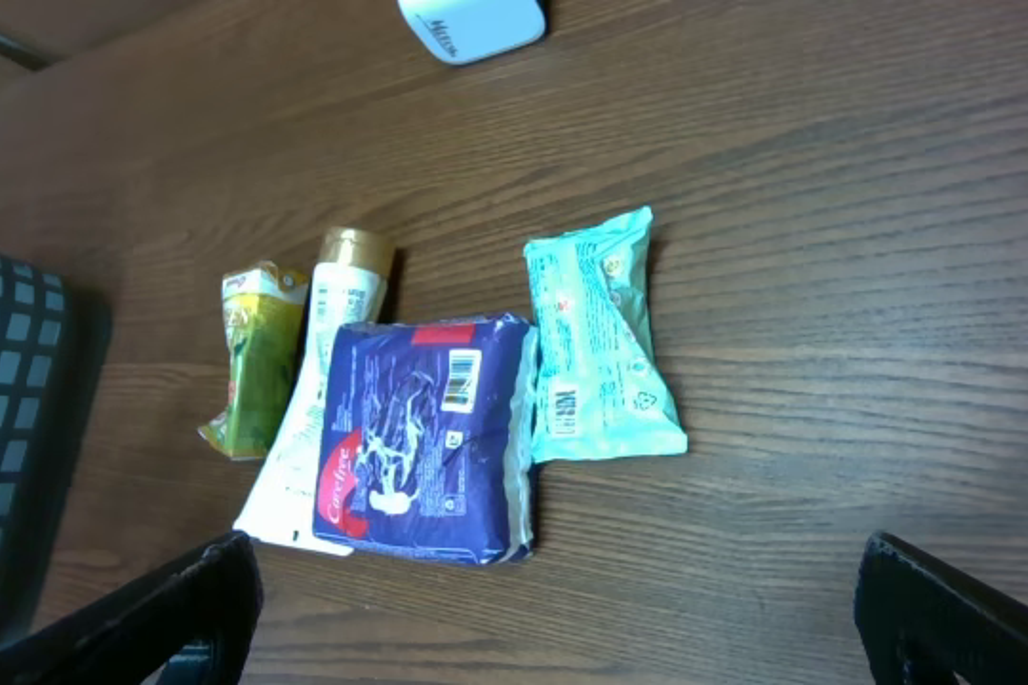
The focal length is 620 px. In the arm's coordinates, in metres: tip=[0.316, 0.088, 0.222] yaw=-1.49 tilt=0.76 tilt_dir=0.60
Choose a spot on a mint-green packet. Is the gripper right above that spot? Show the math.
Mint-green packet: pixel (608, 415)
Going straight down, the gripper lands at: (756, 503)
Gap right in the picture ≈ -0.069 m
Gap up in the picture ≈ 0.043 m
Picture right, in the arm's axes = (cos(yaw), sin(yaw)) = (cos(-1.49), sin(-1.49)) = (0.081, -0.997)
Picture up, in the arm's axes = (-sin(yaw), cos(yaw)) = (0.997, 0.081)
Move = gap right × picture right + gap up × picture up = -0.069 × (0.081, -0.997) + 0.043 × (0.997, 0.081) = (0.037, 0.072) m
Target = tip + move = (0.316, 0.088) + (0.037, 0.072) = (0.353, 0.160) m
Distance to move = √(0.037² + 0.072²) = 0.081 m
Lined up (within 0.02 m)? 0.081 ≥ 0.02, so no
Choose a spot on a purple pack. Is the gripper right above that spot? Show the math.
Purple pack: pixel (421, 497)
Going straight down, the gripper lands at: (756, 503)
Gap right in the picture ≈ -0.157 m
Gap up in the picture ≈ 0.001 m
Picture right, in the arm's axes = (cos(yaw), sin(yaw)) = (cos(-1.49), sin(-1.49)) = (0.081, -0.997)
Picture up, in the arm's axes = (-sin(yaw), cos(yaw)) = (0.997, 0.081)
Move = gap right × picture right + gap up × picture up = -0.157 × (0.081, -0.997) + 0.001 × (0.997, 0.081) = (-0.012, 0.157) m
Target = tip + move = (0.316, 0.088) + (-0.012, 0.157) = (0.304, 0.245) m
Distance to move = √((-0.012)² + 0.157²) = 0.157 m
Lined up (within 0.02 m)? 0.157 ≥ 0.02, so no
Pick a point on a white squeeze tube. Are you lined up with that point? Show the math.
White squeeze tube: pixel (358, 254)
Going straight down, the gripper lands at: (756, 503)
Gap right in the picture ≈ -0.234 m
Gap up in the picture ≈ 0.151 m
Picture right, in the arm's axes = (cos(yaw), sin(yaw)) = (cos(-1.49), sin(-1.49)) = (0.081, -0.997)
Picture up, in the arm's axes = (-sin(yaw), cos(yaw)) = (0.997, 0.081)
Move = gap right × picture right + gap up × picture up = -0.234 × (0.081, -0.997) + 0.151 × (0.997, 0.081) = (0.132, 0.246) m
Target = tip + move = (0.316, 0.088) + (0.132, 0.246) = (0.448, 0.334) m
Distance to move = √(0.132² + 0.246²) = 0.279 m
Lined up (within 0.02 m)? 0.279 ≥ 0.02, so no
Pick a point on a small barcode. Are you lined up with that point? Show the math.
Small barcode: pixel (465, 358)
Going straight down, the gripper lands at: (756, 503)
Gap right in the picture ≈ -0.135 m
Gap up in the picture ≈ 0.072 m
Picture right, in the arm's axes = (cos(yaw), sin(yaw)) = (cos(-1.49), sin(-1.49)) = (0.081, -0.997)
Picture up, in the arm's axes = (-sin(yaw), cos(yaw)) = (0.997, 0.081)
Move = gap right × picture right + gap up × picture up = -0.135 × (0.081, -0.997) + 0.072 × (0.997, 0.081) = (0.061, 0.140) m
Target = tip + move = (0.316, 0.088) + (0.061, 0.140) = (0.377, 0.228) m
Distance to move = √(0.061² + 0.140²) = 0.153 m
Lined up (within 0.02 m)? 0.153 ≥ 0.02, so no
